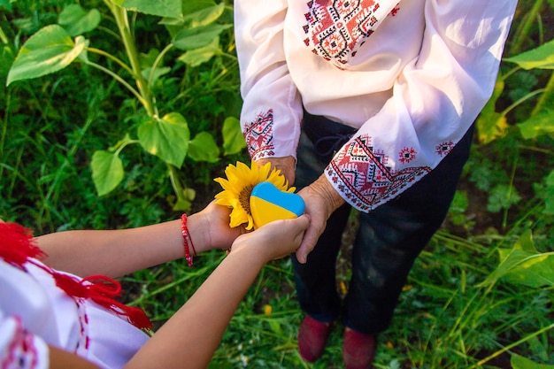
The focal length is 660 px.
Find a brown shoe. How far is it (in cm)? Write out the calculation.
Pixel: (312, 338)
Opposite edges: (308, 362), (315, 319)
Size in pixels = √((315 − 308)² + (362 − 319)²) = 44 px
True size ≈ 13.7 cm
Distance from the camera = focal length × true size ÷ size in pixels = 660 × 13.7 ÷ 44 = 205.5 cm
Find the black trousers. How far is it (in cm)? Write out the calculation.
Pixel: (373, 235)
Opposite edges: (343, 322), (473, 127)
Size in pixels = √((473 − 343)² + (322 − 127)²) = 234 px
True size ≈ 60.9 cm
Distance from the camera = focal length × true size ÷ size in pixels = 660 × 60.9 ÷ 234 = 171.8 cm
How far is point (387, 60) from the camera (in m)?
1.401
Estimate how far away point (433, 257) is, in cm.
228.5
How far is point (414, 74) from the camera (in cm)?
136.9
